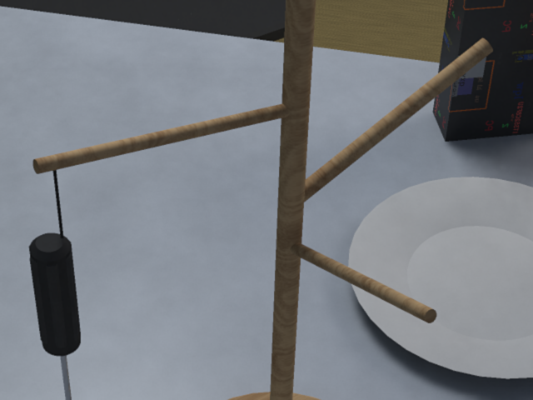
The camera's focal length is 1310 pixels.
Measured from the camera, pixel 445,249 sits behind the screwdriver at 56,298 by 0.40 m.
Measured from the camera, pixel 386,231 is 0.99 m away.
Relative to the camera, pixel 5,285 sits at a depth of 0.95 m.
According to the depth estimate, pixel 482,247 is 0.99 m from the camera.
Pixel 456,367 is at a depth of 0.88 m.
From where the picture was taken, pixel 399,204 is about 1.01 m away.
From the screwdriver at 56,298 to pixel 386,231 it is 0.44 m.
